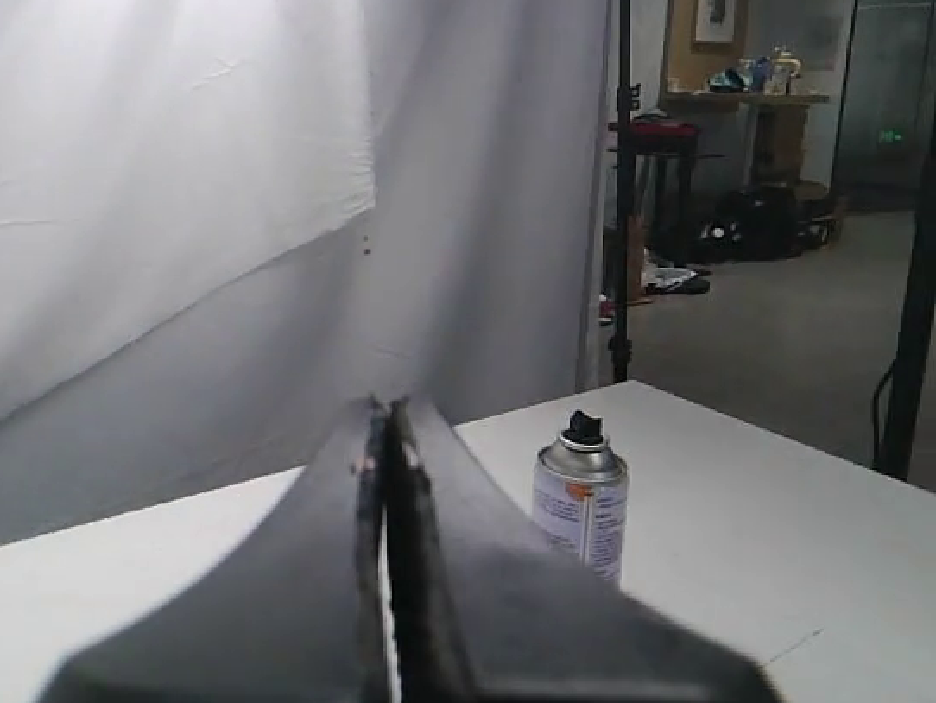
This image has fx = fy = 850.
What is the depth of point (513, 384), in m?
1.423
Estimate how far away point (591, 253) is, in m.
1.454
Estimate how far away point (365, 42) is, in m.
1.089
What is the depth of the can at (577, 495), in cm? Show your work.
Physical size ≈ 5.7 cm
Opposite edges: (534, 493), (626, 499)
Size in pixels = √((626 − 534)² + (499 − 493)²) = 92 px
Depth = focal length × physical size ÷ size in pixels = 850 × 5.7 ÷ 92 = 52.7 cm
